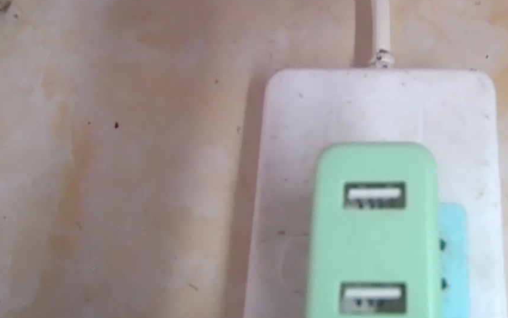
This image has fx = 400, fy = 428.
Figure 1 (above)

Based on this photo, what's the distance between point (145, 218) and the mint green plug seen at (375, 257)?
Around 11.9 centimetres

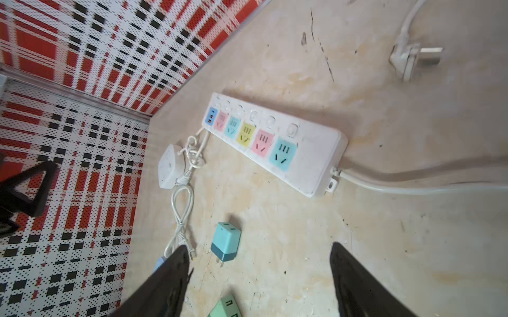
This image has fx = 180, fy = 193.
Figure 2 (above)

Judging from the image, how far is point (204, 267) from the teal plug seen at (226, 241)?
Around 11.5 centimetres

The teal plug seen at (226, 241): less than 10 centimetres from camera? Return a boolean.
False

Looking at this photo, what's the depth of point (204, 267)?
Around 34.3 centimetres

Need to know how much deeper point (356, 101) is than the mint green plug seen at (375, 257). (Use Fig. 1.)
Around 5.1 centimetres

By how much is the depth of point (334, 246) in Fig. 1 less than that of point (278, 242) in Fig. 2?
16.7 centimetres

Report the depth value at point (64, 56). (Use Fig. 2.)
Around 53.2 centimetres

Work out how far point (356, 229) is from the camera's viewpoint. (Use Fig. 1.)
Around 8.1 centimetres

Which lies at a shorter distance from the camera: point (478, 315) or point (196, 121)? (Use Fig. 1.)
Point (478, 315)

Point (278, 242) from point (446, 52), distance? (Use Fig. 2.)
Around 26.7 centimetres

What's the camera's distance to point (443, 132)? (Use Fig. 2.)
Around 16.2 centimetres

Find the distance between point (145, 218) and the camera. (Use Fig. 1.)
Around 17.9 centimetres

